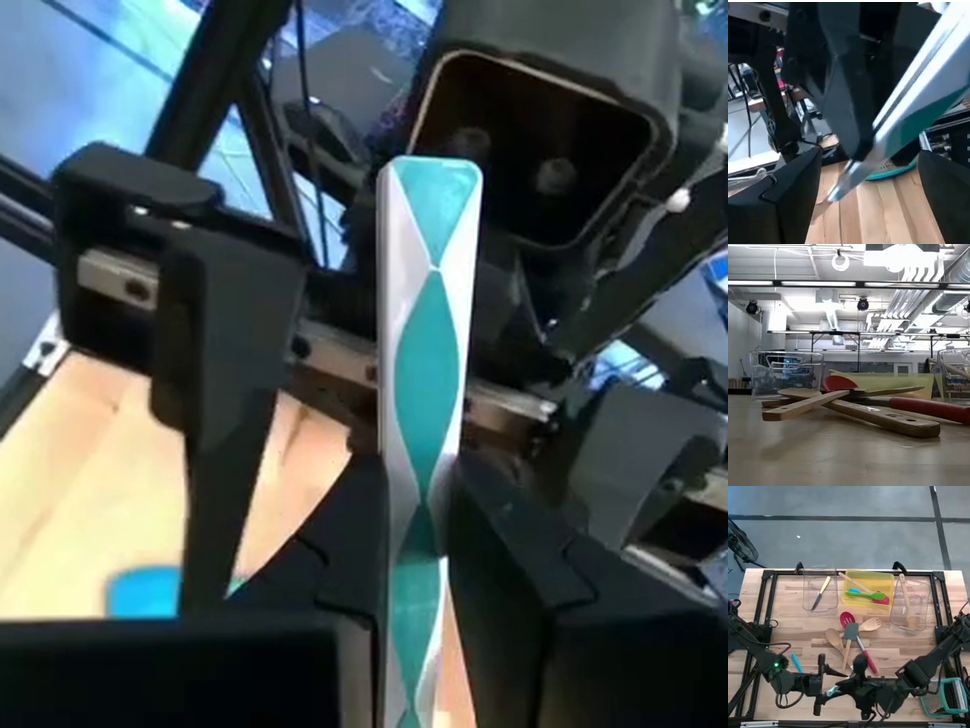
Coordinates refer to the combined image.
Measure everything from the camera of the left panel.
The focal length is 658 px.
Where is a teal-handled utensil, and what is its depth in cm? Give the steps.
Position in the image: (422, 364)
Endpoints: (379, 439), (457, 446)
Size in pixels = √((457 − 379)² + (446 − 439)²) = 78 px
Actual size ≈ 1.3 cm
Distance from the camera = focal length × actual size / size in pixels = 658 × 1.3 / 78 = 11.0 cm
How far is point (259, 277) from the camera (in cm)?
13.2
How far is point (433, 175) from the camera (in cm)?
10.1
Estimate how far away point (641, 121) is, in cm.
12.6
